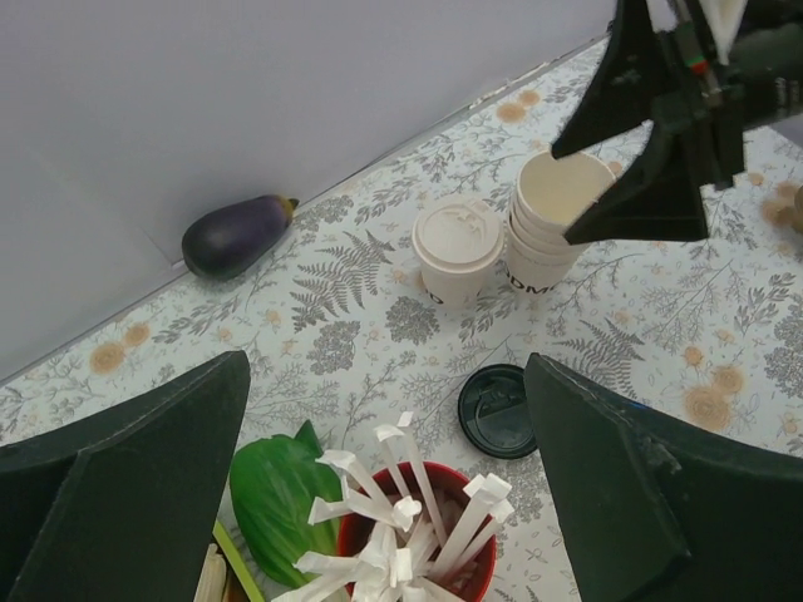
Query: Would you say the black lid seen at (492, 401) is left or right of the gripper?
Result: I'm going with right.
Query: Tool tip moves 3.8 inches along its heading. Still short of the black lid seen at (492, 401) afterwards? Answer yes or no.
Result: Yes.
